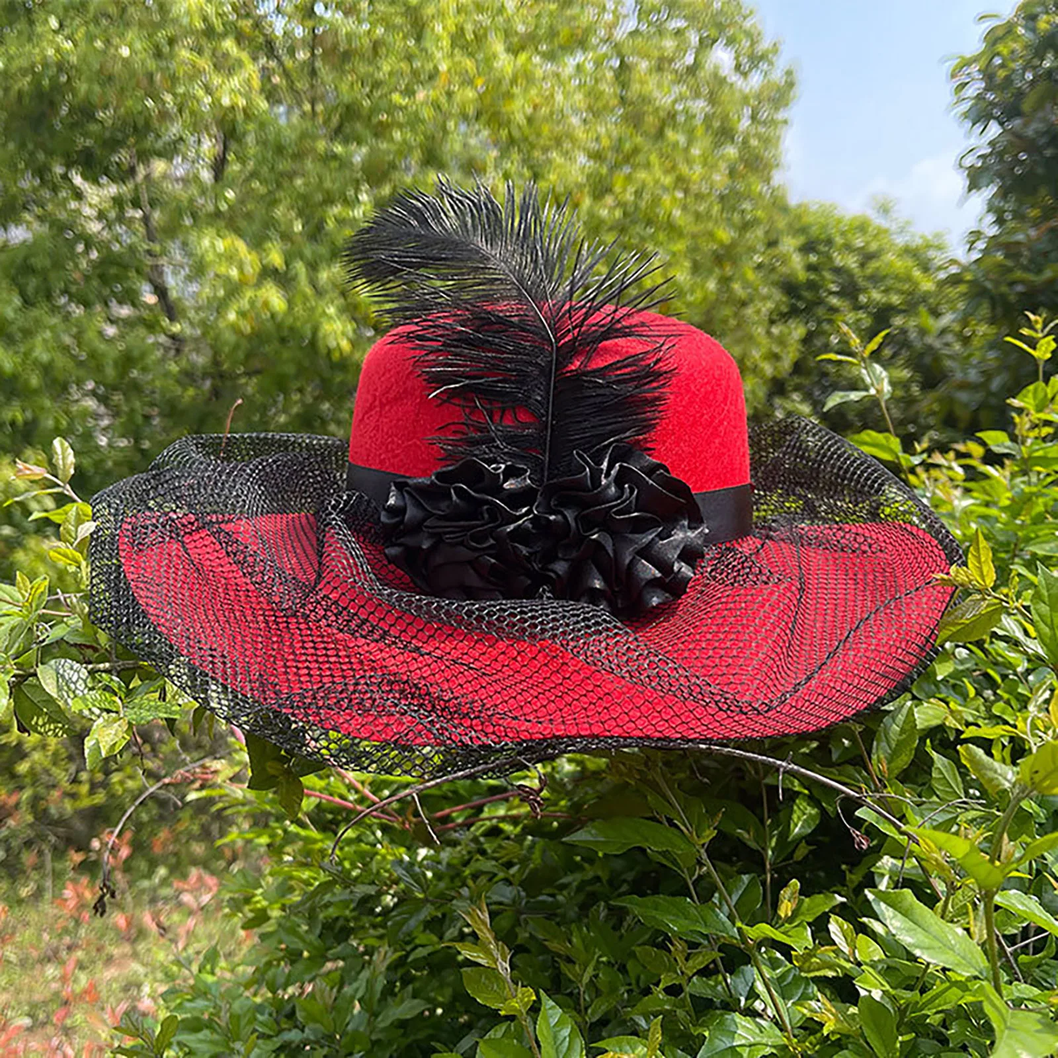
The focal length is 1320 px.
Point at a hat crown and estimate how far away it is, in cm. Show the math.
Location: (670, 442)
Edges: (356, 410), (743, 403)
Size in pixels = sqrt((743 - 356)**2 + (410 - 403)**2) = 387 px
Physical size ~ 18.2 cm
Depth = focal length * physical size / size in pixels = 1320 * 18.2 / 387 = 62.1 cm
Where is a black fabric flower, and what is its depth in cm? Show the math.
Location: (550, 533)
Edges: (382, 527), (706, 533)
Size in pixels = sqrt((706 - 382)**2 + (533 - 527)**2) = 324 px
Physical size ~ 14.2 cm
Depth = focal length * physical size / size in pixels = 1320 * 14.2 / 324 = 57.9 cm
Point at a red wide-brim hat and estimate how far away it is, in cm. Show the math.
Location: (523, 533)
Edges: (98, 527), (955, 546)
Size in pixels = sqrt((955 - 98)**2 + (546 - 527)**2) = 857 px
Physical size ~ 38.0 cm
Depth = focal length * physical size / size in pixels = 1320 * 38.0 / 857 = 58.5 cm
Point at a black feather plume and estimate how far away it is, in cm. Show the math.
Location: (516, 323)
Edges: (386, 209), (640, 440)
Size in pixels = sqrt((640 - 386)**2 + (440 - 209)**2) = 343 px
Physical size ~ 16.0 cm
Depth = focal length * physical size / size in pixels = 1320 * 16.0 / 343 = 61.6 cm
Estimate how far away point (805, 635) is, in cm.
56.8
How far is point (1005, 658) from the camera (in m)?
0.64
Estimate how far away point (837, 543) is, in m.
0.65
